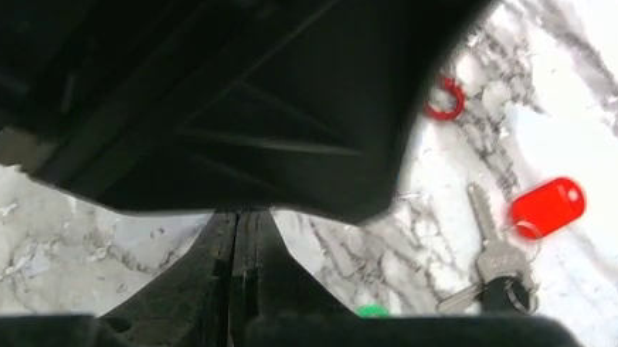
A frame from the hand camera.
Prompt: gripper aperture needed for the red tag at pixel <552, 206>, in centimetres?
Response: 2.2 centimeters.

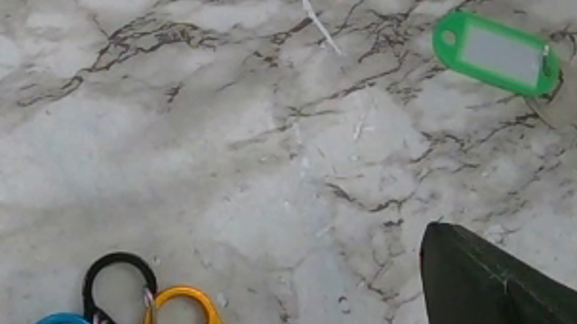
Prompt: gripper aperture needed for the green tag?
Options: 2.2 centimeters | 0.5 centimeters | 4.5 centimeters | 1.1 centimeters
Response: 2.2 centimeters

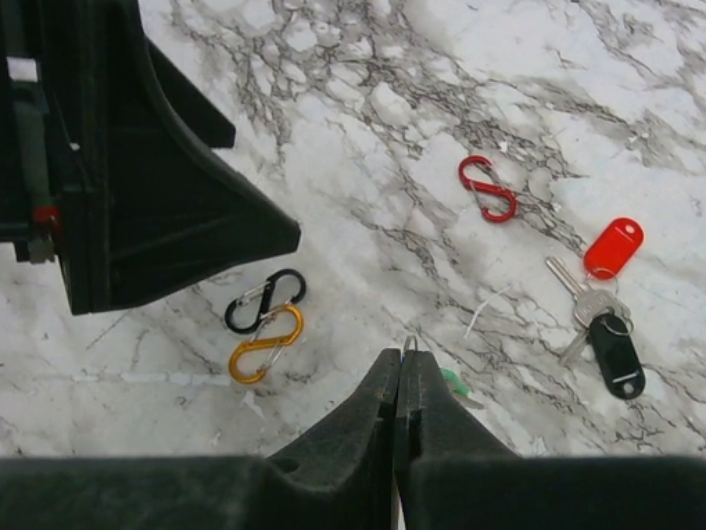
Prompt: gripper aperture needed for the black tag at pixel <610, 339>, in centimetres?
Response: 2.1 centimeters.

